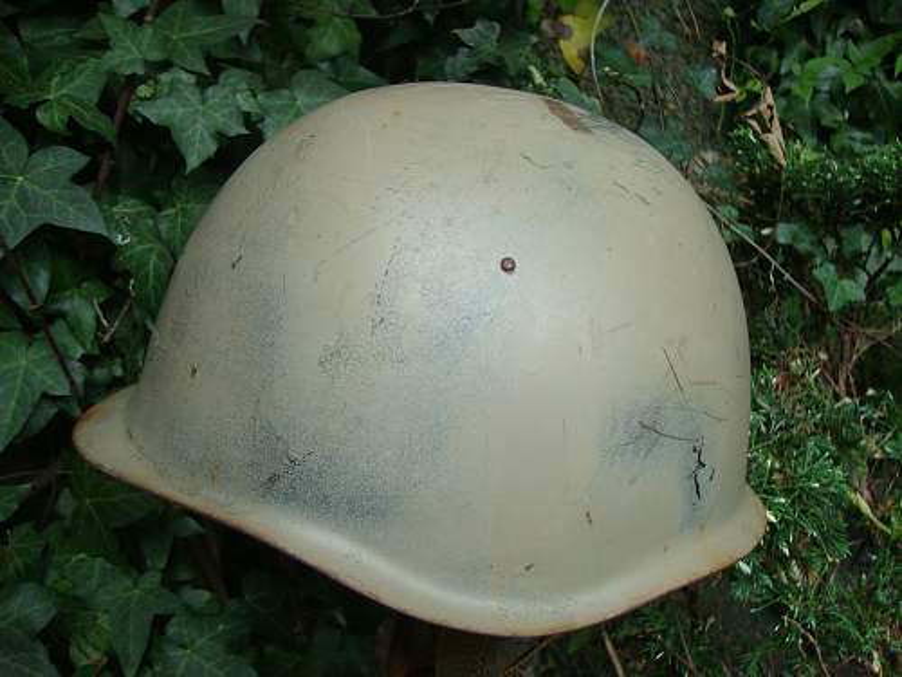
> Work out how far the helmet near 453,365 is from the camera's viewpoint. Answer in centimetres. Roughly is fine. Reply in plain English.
Looks like 60 cm.
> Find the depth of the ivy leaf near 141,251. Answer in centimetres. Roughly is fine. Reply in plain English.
Somewhere near 77 cm.
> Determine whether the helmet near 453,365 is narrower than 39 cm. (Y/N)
Y
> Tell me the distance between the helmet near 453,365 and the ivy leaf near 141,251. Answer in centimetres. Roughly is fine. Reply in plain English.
Close to 22 cm.
